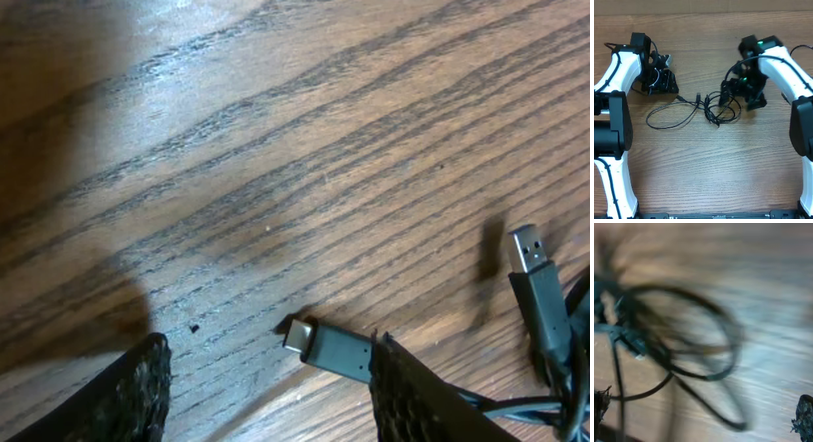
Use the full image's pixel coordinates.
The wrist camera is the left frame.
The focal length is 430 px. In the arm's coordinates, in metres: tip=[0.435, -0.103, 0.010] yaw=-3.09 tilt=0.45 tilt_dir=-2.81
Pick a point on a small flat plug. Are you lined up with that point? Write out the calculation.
Small flat plug: at (329, 351)
Spot straight below the gripper: (244, 317)
Offset right in the image ≈ 0.025 m
Offset up in the image ≈ -0.016 m
Image right, in the arm's axes = (cos(yaw), sin(yaw)) = (cos(-3.09), sin(-3.09)) = (-0.999, -0.052)
Image up, in the arm's axes = (-sin(yaw), cos(yaw)) = (0.052, -0.999)
Move = offset right × image right + offset up × image up = 0.025 × (-0.999, -0.052) + (-0.016) × (0.052, -0.999) = (-0.026, 0.015) m
Goal = tip + move = (0.435, -0.103) + (-0.026, 0.015) = (0.409, -0.088) m
Distance to move = √((-0.026)² + 0.015²) = 0.030 m
Lined up (within 0.02 m)? 0.030 ≥ 0.02, so no
